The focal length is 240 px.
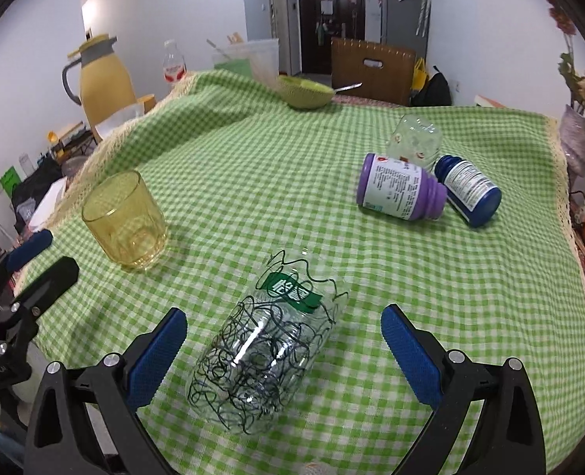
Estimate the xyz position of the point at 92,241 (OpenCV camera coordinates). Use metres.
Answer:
(-0.280, 0.006, 0.252)

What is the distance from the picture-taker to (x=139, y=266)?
0.220 m

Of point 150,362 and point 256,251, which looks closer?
point 150,362

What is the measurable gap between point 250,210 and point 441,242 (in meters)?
0.226

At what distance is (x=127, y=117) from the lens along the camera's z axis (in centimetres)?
37.8

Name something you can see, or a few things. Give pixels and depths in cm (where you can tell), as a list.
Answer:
- clear glass [263,347]
- dark blue bottle [468,189]: 23.0 cm
- purple bottle [400,189]: 22.4 cm
- green bowl [306,92]: 44.1 cm
- cloth [404,277]: 20.5 cm
- small clear jar [417,138]

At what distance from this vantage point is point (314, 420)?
131 millimetres

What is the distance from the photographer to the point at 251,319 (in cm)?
12.1

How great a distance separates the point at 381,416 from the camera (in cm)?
13.3

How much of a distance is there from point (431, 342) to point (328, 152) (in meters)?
0.333

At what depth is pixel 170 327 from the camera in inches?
3.59

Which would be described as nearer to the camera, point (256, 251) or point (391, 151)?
point (256, 251)

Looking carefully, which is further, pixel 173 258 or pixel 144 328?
pixel 173 258

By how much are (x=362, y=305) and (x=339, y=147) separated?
27.3cm

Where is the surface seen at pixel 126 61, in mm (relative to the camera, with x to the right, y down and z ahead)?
(-2269, -2449, 2039)

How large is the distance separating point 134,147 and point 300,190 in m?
0.323

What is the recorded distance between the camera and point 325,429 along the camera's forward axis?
129mm

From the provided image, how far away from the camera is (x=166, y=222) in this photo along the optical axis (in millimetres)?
267
